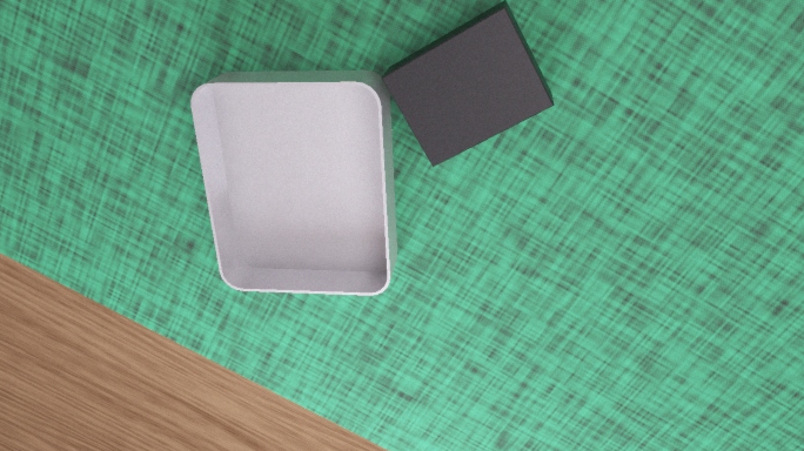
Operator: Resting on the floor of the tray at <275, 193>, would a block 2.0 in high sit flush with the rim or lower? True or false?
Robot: False
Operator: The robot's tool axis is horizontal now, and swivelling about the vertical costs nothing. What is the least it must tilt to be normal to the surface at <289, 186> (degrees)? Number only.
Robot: 90
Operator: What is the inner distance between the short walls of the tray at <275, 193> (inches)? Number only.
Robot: 5.7
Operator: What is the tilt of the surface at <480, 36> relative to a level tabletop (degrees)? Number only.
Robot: 0
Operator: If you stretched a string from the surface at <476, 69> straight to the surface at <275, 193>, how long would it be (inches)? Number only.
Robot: 6.9
